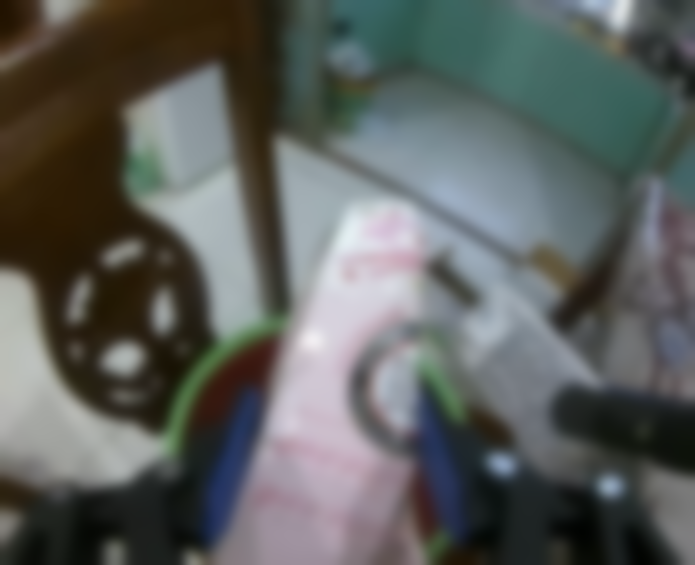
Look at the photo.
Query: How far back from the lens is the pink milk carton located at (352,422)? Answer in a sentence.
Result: Measured from the camera, the pink milk carton located at (352,422) is 10.5 cm away.
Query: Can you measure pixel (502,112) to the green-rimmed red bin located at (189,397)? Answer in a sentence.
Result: The direct distance between pixel (502,112) and the green-rimmed red bin located at (189,397) works out to 255.6 cm.
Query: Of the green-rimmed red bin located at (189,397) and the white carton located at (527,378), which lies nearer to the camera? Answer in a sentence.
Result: Comparing the green-rimmed red bin located at (189,397) and the white carton located at (527,378), the smaller distance from the camera belongs to the white carton.
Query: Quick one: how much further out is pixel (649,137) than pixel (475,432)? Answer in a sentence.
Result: Pixel (649,137) is farther from the camera than pixel (475,432) by 162.1 cm.
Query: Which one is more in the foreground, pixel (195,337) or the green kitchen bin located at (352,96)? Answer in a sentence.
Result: Checking pixel (195,337) against the green kitchen bin located at (352,96), the one with less depth is pixel (195,337).
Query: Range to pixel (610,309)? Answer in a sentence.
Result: Pixel (610,309) is at a depth of 39.6 cm.
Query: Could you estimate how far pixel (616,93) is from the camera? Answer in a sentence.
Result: Pixel (616,93) sits 169.4 cm from the camera.
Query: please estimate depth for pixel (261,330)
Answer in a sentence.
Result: The camera sees pixel (261,330) at a depth of 32.7 cm.
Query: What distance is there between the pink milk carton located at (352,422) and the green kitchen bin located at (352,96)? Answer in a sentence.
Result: A straight line from the pink milk carton located at (352,422) to the green kitchen bin located at (352,96) would be 173.8 cm long.
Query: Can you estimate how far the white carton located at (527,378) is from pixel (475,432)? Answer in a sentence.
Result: The distance of pixel (475,432) from the white carton located at (527,378) is about 5.6 cm.
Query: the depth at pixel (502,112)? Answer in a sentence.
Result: Looking through the camera, pixel (502,112) is about 221.6 cm away.
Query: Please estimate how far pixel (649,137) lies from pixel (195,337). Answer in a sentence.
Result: Measured point to point, pixel (649,137) and pixel (195,337) are 261.5 cm apart.
